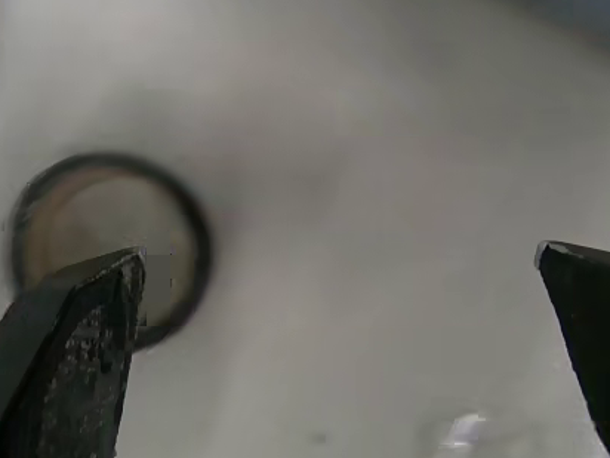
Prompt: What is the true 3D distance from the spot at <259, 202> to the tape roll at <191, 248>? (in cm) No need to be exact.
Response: around 2 cm

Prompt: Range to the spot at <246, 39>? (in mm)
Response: around 130 mm

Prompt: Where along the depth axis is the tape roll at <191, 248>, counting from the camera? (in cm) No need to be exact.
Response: around 13 cm

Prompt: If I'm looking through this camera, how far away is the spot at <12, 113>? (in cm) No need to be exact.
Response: around 13 cm

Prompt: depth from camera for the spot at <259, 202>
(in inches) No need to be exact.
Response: around 5 in

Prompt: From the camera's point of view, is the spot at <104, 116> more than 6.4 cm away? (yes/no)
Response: yes

